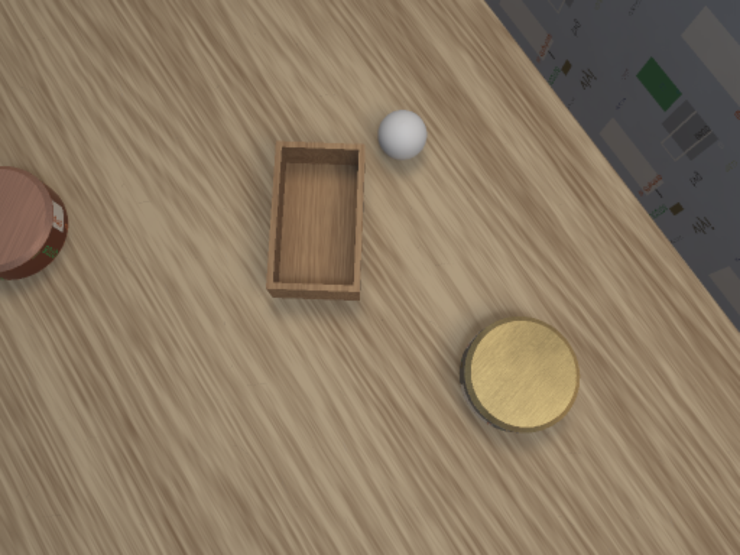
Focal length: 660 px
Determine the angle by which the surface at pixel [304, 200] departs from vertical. 90°
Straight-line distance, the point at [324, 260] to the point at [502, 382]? 16.7 cm
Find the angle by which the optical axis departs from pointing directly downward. 12°
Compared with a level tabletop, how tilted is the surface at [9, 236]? 0°
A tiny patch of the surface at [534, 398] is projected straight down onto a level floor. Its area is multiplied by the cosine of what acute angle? 0°
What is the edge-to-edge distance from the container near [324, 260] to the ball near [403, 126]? 1.4 cm
